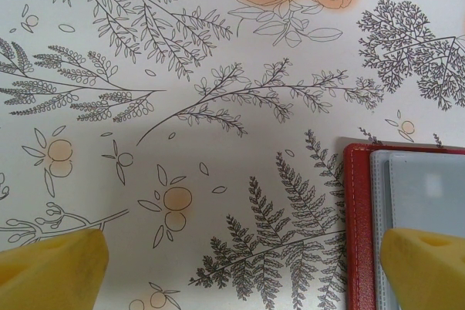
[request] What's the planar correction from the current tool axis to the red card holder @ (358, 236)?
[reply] Move 4.9 centimeters to the right and 3.3 centimeters down.
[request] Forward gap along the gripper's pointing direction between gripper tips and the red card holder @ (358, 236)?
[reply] It's 3.5 centimeters.
